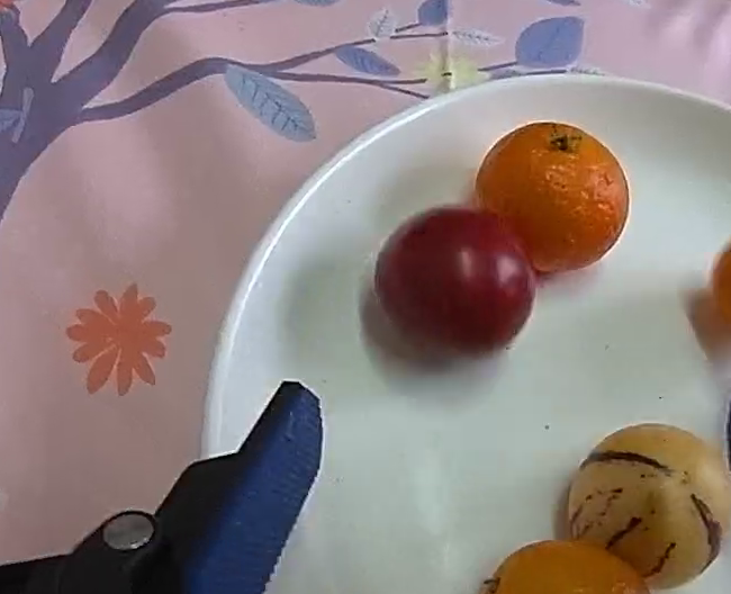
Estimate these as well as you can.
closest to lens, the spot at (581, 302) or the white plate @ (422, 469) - the white plate @ (422, 469)
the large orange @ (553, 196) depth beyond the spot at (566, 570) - 5.6 centimetres
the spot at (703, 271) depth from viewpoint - 21.2 centimetres
